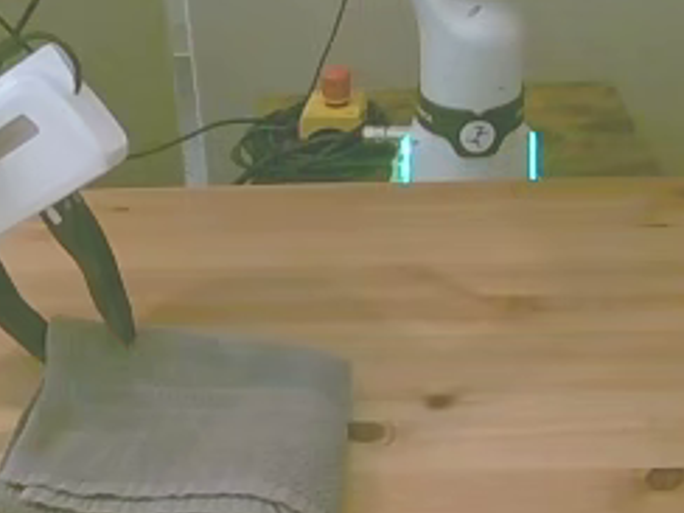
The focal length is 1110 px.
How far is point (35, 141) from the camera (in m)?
0.647
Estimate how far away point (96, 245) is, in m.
0.685
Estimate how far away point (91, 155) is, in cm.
64.1
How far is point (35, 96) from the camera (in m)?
0.635
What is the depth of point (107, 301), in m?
0.689
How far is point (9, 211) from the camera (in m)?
0.673
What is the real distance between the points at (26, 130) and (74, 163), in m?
0.035
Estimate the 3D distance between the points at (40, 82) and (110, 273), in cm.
12.8
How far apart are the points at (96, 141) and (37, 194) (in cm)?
5.4
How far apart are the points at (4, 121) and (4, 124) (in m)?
0.002
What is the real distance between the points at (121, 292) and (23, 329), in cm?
7.7
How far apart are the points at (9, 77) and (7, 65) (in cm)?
1.7
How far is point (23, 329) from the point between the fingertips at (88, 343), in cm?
4.4
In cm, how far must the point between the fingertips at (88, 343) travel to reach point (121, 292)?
4.8
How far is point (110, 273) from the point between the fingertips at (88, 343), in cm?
5.8
